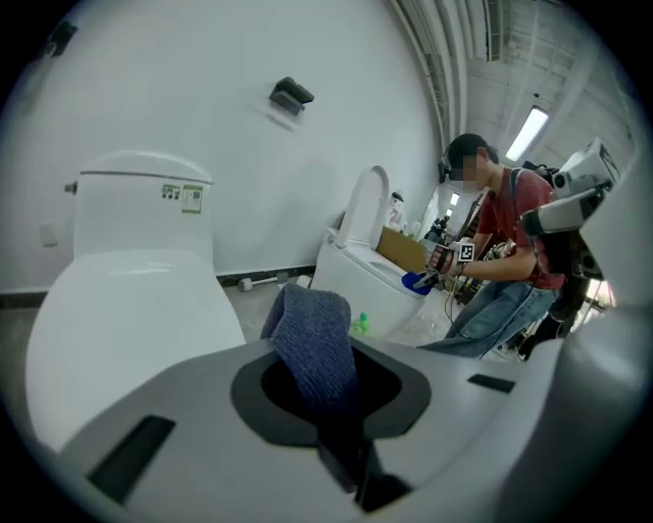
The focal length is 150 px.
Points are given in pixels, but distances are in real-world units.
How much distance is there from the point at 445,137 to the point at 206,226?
3472 mm

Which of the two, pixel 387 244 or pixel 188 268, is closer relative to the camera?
pixel 188 268

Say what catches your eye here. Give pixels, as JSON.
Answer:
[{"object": "cloth", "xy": [311, 337]}, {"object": "tank", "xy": [144, 204]}, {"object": "lid", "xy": [122, 326]}]

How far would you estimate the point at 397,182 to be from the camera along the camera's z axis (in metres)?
1.745

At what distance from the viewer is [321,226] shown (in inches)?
47.90

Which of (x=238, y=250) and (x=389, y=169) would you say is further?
(x=389, y=169)

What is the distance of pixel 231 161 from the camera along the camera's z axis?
0.551 m

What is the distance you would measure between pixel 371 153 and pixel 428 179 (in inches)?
95.68

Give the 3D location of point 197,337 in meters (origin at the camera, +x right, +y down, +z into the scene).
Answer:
(-0.180, 0.111, 0.164)

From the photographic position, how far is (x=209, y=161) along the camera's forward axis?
0.487 metres

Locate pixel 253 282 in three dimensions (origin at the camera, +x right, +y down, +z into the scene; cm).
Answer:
(-47.0, 15.7, 93.6)

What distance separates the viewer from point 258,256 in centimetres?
93.3

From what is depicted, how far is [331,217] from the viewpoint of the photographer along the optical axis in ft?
4.044

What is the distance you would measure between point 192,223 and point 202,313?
27.6 centimetres

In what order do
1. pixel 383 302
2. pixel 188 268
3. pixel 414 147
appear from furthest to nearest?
1. pixel 414 147
2. pixel 383 302
3. pixel 188 268

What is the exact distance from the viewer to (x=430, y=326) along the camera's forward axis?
129.6 cm

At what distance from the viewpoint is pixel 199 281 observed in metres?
0.243

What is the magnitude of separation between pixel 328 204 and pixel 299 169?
15.04 inches
